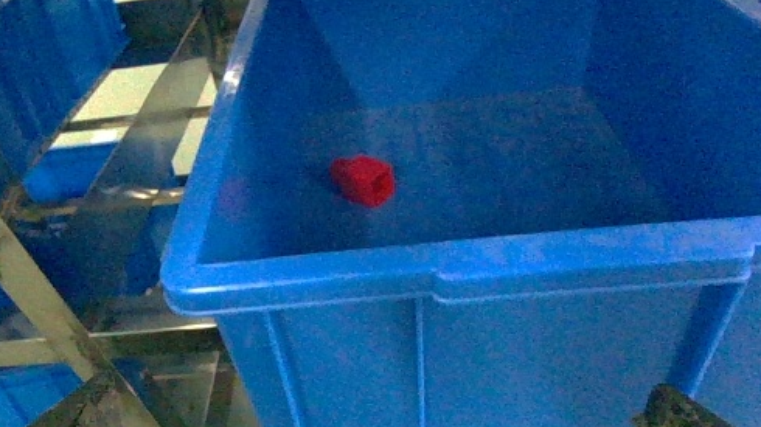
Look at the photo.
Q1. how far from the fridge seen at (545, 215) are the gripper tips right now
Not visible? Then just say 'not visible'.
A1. not visible

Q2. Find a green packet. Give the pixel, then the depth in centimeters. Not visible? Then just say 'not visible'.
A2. not visible

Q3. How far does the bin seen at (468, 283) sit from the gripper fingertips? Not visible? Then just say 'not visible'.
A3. Approximately 14.8 cm

